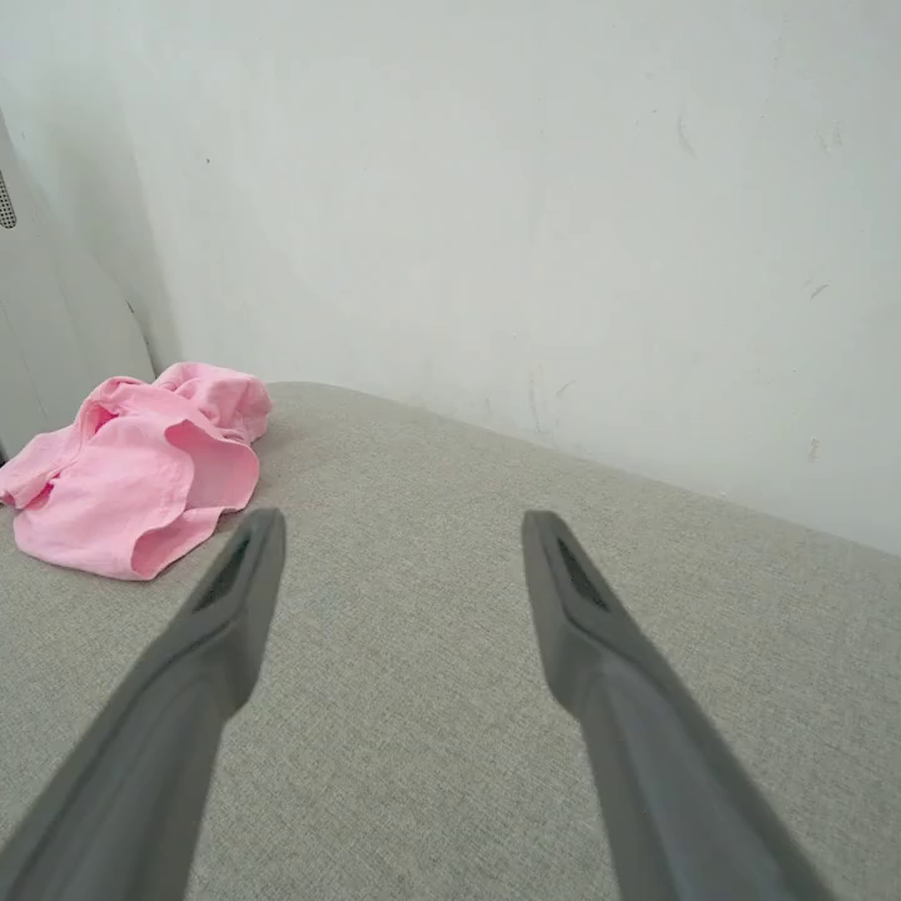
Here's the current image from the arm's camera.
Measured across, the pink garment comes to 19.4cm.
